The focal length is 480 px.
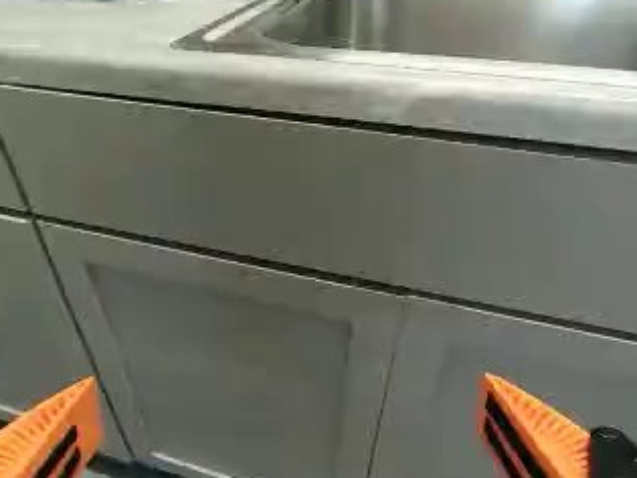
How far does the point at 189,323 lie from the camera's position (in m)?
0.649

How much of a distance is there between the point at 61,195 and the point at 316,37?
369mm

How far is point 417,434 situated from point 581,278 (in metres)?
0.313

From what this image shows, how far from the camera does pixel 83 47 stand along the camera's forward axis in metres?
0.438

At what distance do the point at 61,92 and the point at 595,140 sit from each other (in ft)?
1.480

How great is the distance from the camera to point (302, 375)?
0.635 metres

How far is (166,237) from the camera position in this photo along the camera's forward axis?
1.734ft

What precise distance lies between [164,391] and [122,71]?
1.678 ft

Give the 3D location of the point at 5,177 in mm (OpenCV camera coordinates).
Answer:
(-366, -71, 546)

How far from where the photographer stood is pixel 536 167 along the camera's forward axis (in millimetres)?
377

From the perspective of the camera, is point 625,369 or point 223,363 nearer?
point 625,369

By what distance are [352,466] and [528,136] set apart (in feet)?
1.790

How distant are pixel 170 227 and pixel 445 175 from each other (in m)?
0.290

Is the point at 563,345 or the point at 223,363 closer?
the point at 563,345

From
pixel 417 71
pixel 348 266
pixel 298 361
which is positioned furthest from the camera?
pixel 298 361

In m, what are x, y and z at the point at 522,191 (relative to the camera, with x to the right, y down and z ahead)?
(0.157, -0.035, 0.390)

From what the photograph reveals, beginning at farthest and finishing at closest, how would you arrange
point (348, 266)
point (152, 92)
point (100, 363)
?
point (100, 363) > point (348, 266) > point (152, 92)

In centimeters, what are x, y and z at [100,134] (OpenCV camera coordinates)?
(-21.4, -10.1, 46.8)

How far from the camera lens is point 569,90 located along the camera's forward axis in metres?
0.355

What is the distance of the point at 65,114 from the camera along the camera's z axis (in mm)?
464

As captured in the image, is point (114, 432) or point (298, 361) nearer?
point (298, 361)

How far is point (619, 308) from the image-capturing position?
42.4 cm

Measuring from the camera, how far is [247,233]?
1.620 feet
